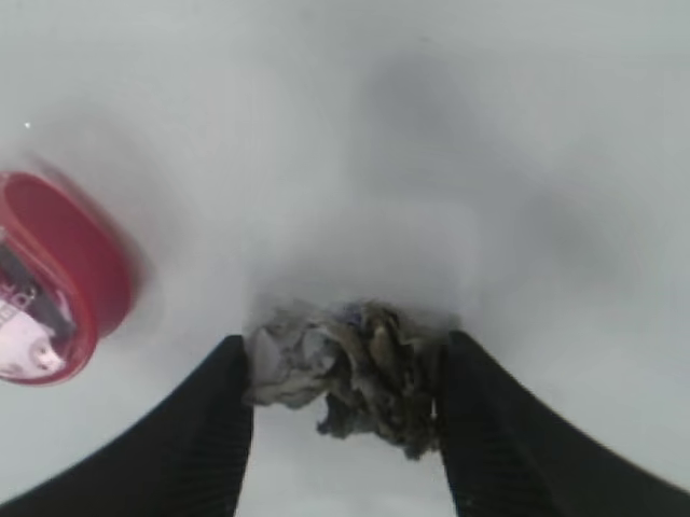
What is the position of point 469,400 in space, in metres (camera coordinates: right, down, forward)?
(0.021, 0.028, 0.094)

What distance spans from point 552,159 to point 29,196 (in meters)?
0.10

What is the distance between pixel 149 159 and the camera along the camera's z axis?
10.8 centimetres

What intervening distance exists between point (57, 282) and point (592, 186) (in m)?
0.10

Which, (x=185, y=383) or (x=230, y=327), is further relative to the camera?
(x=230, y=327)

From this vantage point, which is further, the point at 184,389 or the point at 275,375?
the point at 275,375

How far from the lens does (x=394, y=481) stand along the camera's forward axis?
14.0cm

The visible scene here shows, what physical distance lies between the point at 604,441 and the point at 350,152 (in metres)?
0.09

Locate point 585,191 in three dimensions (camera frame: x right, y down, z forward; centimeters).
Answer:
(4.7, -0.9, 10.4)

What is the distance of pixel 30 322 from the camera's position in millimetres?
106

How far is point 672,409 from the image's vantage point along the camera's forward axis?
0.406 ft

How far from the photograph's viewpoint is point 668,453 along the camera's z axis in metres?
0.13

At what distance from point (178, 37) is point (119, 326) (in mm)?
68

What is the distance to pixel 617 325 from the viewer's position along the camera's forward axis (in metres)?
0.12

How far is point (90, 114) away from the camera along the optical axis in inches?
4.15

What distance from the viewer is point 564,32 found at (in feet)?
0.30

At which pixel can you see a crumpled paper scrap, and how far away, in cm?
[345,378], 11.1 cm

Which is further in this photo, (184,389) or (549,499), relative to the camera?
(184,389)
